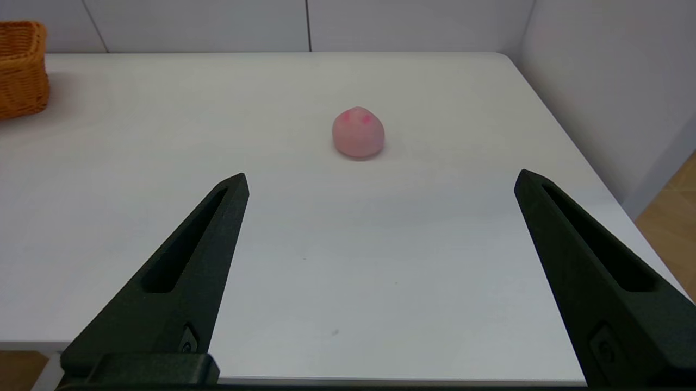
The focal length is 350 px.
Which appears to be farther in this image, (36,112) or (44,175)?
(36,112)

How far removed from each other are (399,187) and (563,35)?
38.8cm

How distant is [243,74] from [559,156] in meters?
0.523

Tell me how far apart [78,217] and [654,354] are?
47.0 centimetres

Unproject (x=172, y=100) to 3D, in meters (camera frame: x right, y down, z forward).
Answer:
(-0.286, -0.155, 0.566)

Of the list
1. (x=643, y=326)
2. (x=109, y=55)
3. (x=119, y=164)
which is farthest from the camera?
(x=109, y=55)

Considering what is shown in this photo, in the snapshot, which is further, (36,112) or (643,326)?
(36,112)

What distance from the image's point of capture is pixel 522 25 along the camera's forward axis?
2.165ft

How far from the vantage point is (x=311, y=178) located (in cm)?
42.1

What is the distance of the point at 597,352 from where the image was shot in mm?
79

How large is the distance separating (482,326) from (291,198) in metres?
0.230

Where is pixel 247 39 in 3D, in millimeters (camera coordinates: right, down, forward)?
(-200, -310, 692)

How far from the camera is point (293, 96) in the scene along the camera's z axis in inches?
22.42

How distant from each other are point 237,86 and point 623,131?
55.9cm

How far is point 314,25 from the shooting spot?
0.669 meters

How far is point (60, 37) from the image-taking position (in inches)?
27.64

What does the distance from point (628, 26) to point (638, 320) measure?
1.607 feet

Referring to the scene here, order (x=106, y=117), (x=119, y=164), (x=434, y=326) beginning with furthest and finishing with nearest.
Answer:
(x=106, y=117)
(x=119, y=164)
(x=434, y=326)

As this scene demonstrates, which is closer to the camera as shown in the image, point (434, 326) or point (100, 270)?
point (434, 326)

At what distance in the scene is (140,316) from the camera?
0.069 metres

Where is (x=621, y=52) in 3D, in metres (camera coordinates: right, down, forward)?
(0.328, -0.172, 0.419)

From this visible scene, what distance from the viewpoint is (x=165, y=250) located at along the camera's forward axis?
8.6 cm

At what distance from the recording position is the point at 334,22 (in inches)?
26.11
